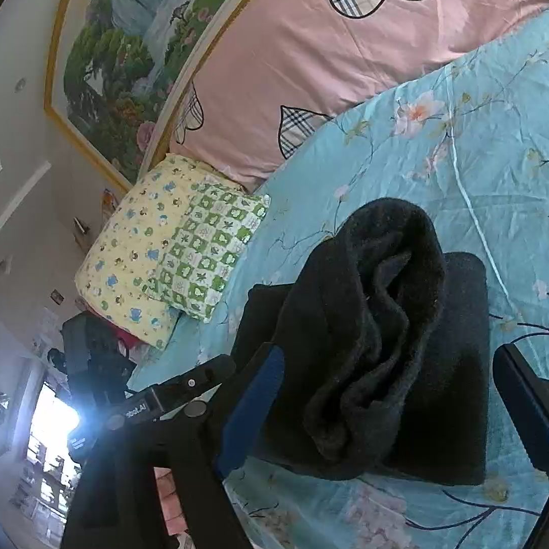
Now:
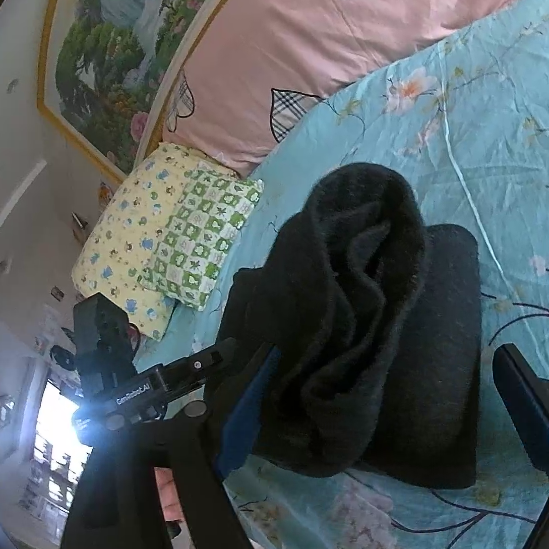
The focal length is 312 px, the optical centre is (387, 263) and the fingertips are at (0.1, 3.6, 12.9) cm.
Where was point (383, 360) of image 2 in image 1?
[410, 374]
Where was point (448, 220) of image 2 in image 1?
[458, 245]
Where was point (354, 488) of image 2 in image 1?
[367, 492]
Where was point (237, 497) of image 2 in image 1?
[247, 504]
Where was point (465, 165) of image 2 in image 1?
[472, 193]
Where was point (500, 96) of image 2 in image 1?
[506, 125]
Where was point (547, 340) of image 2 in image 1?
[547, 356]
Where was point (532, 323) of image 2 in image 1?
[534, 341]
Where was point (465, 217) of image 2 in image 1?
[473, 243]
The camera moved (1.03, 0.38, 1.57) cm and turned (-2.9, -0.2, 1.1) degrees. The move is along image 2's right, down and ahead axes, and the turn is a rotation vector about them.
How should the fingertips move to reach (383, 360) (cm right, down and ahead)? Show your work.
In image 1: (410, 374)
Lens distortion: small
Without the rotation = (410, 374) rotated by (2.9, 0.2, -1.1) degrees = (413, 356)
Parallax in x = 413 - 383 = 30 px
Pixels from centre = 413 - 387 = 26 px
Depth = (focal length · move right - pixels from centre · move ahead) / parallax = (312 · 1.03 - 26 · 1.57) / 30 = (321.36 - 40.82) / 30 = 280.54 / 30 = 9.4 cm
Right of the camera = (x - centre x) · depth / focal length = (383 - 387) · 9.4 / 312 = -0.1 cm
Down from the camera = (y - centre y) · depth / focal length = (360 - 263) · 9.4 / 312 = 2.9 cm
Offset = (right, down, depth) - fingertips = (-0.1, 2.9, 9.4) - (0.1, 3.6, 12.9) = (-0.2, -0.7, -3.5) cm
If I closed now, would that point be between the fingertips? maybe
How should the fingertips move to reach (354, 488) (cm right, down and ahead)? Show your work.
In image 1: (367, 492)
Lens distortion: too large to triangulate
Depth ≈ 14.1 cm
Right of the camera ≈ -1.9 cm
Down from the camera ≈ 12.7 cm
Offset = (right, down, depth) - fingertips = (-1.9, 12.7, 14.1) - (0.1, 3.6, 12.9) = (-2.0, 9.1, 1.2) cm
If I closed now, would that point be between the fingertips? no
